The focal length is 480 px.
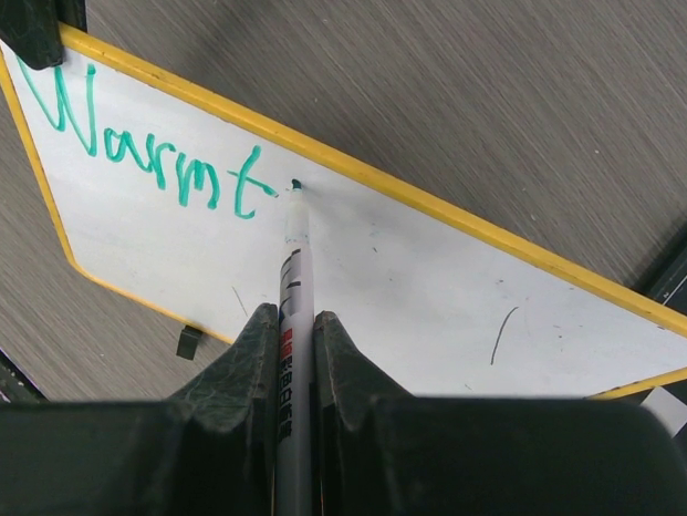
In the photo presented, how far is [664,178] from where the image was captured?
1.183 feet

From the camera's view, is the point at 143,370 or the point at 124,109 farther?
the point at 143,370

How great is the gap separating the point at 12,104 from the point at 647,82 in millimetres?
391

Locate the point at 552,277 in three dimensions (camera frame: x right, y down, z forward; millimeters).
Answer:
(74, 7, 175)

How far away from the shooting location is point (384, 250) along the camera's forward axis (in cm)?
19.2

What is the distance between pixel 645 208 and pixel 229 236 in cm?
30.9

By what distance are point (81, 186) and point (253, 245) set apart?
0.298ft

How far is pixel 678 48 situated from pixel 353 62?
0.745 feet

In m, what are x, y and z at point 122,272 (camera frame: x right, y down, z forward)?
(-0.142, 0.010, 0.295)

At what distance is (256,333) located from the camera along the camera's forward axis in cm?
11.6

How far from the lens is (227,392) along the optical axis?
82mm

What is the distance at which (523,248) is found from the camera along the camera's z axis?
17.0 cm

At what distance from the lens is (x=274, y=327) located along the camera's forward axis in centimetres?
12.4

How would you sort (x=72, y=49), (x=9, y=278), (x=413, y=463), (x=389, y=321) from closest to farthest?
(x=413, y=463)
(x=72, y=49)
(x=389, y=321)
(x=9, y=278)

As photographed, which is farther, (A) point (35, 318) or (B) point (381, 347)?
(A) point (35, 318)

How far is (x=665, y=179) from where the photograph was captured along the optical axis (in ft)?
1.18

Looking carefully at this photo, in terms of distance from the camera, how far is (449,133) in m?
0.35

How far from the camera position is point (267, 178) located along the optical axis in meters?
0.18

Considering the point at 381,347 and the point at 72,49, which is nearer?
the point at 72,49

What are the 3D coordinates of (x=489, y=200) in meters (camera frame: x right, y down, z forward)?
(0.105, -0.041, 0.356)

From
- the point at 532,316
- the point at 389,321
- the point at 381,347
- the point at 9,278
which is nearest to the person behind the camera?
the point at 532,316

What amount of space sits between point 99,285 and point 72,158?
0.17 m

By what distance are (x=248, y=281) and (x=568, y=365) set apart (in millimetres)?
156
